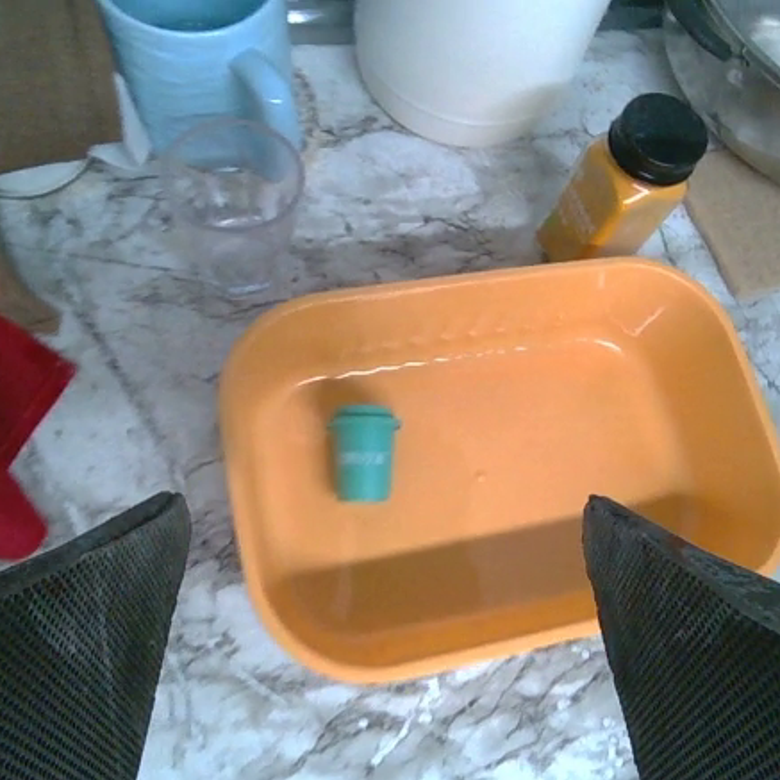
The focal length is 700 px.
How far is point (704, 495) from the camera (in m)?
0.360
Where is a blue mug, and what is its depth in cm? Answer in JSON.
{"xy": [199, 56], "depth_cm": 31.7}
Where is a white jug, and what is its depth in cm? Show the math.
Position in the image: (468, 70)
Edges: (361, 70), (575, 70)
Size in pixels = 575 − 361 = 214 px
Real size ≈ 12.2 cm
Depth = focal length × real size ÷ size in pixels = 700 × 12.2 ÷ 214 = 39.9 cm
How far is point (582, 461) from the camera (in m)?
0.368
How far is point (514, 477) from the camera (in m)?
0.359
